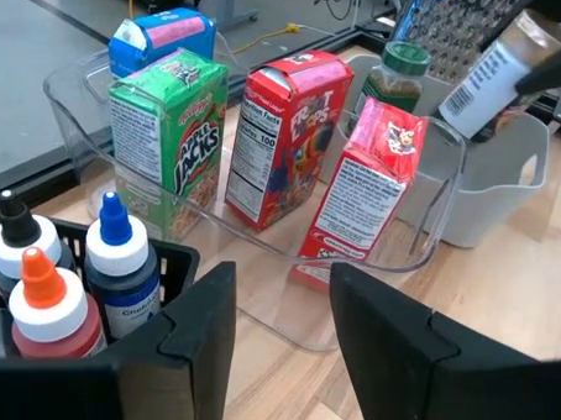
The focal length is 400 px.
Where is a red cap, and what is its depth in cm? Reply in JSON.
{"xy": [43, 283], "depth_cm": 14.9}
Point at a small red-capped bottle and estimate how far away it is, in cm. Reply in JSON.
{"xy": [57, 326], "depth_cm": 15.5}
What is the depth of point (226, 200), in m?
0.33
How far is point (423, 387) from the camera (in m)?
0.06
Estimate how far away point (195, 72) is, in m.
0.24
